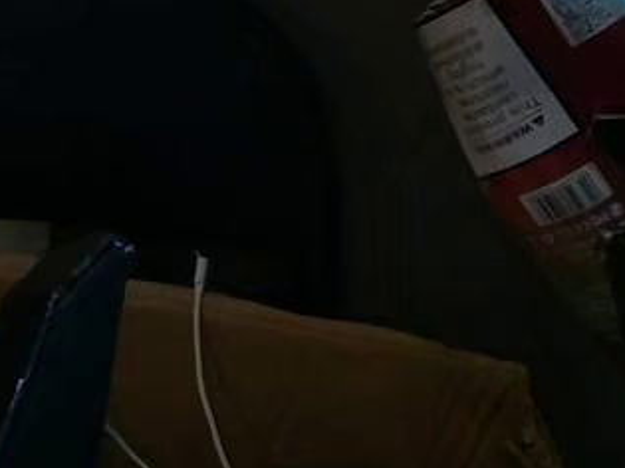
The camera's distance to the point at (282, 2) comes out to 619 mm.
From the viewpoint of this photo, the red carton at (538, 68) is 196 mm away.
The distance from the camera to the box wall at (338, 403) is 512 mm.
